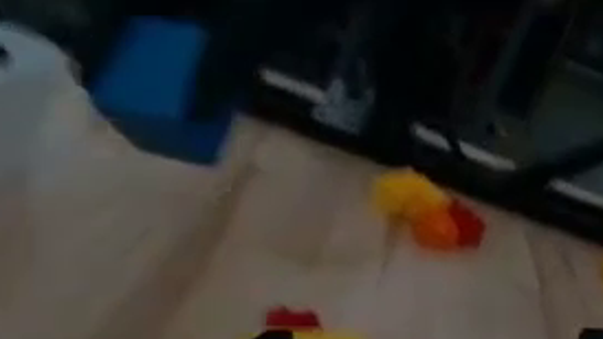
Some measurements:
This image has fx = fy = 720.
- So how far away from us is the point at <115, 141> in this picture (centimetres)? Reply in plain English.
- The distance from the camera to the point at <115, 141> is 60.9 centimetres.
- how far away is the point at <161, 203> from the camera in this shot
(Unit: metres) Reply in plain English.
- The z-distance from the camera to the point at <161, 203> is 0.532 metres.
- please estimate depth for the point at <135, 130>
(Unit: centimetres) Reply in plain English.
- From where the picture was taken, the point at <135, 130> is about 21.1 centimetres away.
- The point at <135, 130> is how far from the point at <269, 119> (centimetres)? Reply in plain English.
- The vector from the point at <269, 119> to the point at <135, 130> has a length of 56.3 centimetres.
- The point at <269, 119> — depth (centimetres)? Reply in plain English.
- From the lens, the point at <269, 119> is about 77.3 centimetres away.
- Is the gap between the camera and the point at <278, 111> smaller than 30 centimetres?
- Nope
